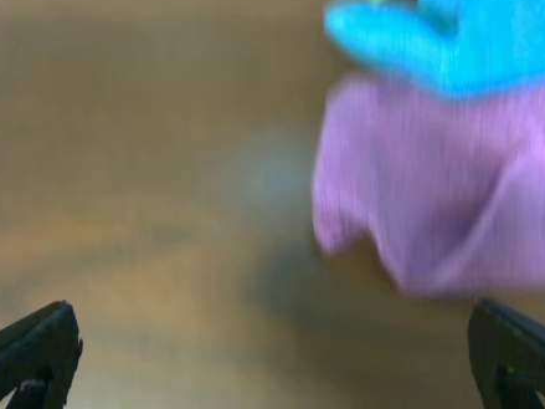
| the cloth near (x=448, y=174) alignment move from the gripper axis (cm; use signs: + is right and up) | [10.8, -2.4] |
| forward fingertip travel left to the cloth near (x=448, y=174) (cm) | 15.0 |
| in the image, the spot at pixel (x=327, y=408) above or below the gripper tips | below |
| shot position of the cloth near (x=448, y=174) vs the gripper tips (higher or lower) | higher |
